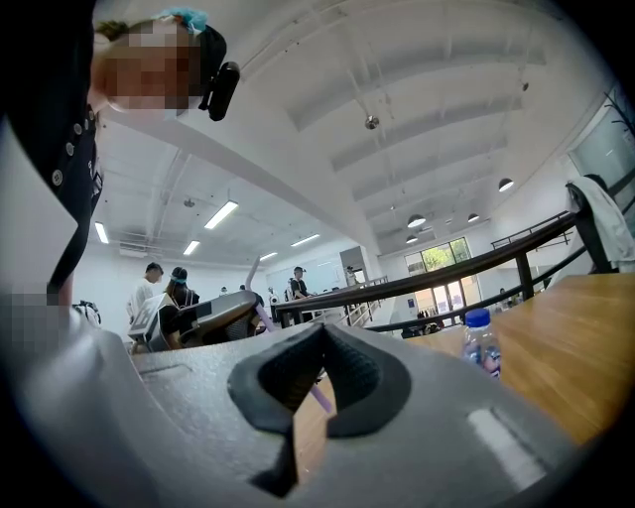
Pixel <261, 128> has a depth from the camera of 135 centimetres.
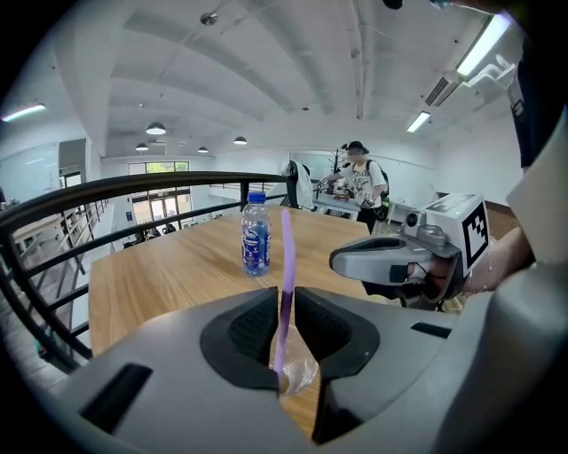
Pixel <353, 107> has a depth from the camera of 328 centimetres.
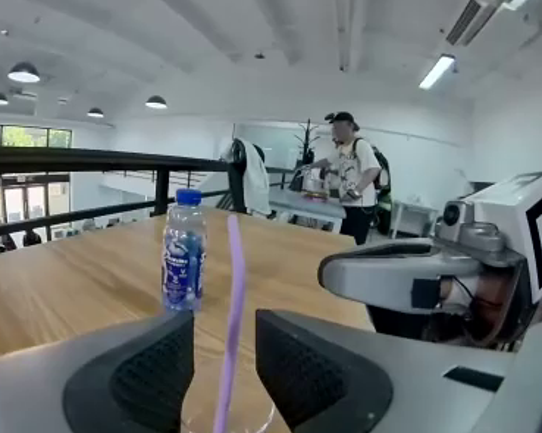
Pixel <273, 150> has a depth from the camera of 531 centimetres.
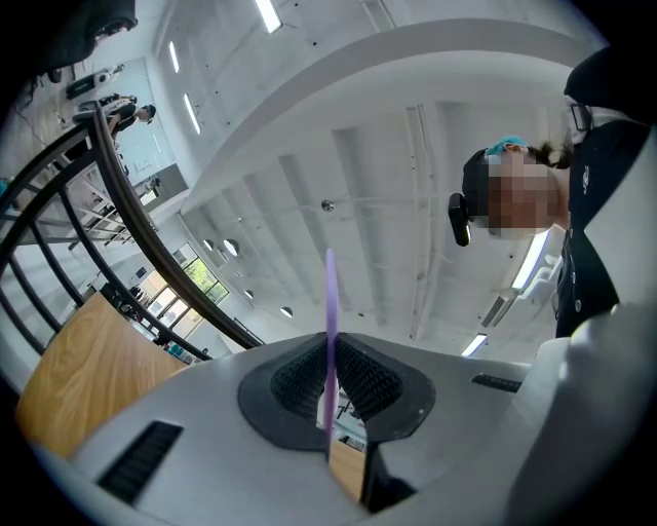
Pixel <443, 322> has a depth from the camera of 350 centimetres.
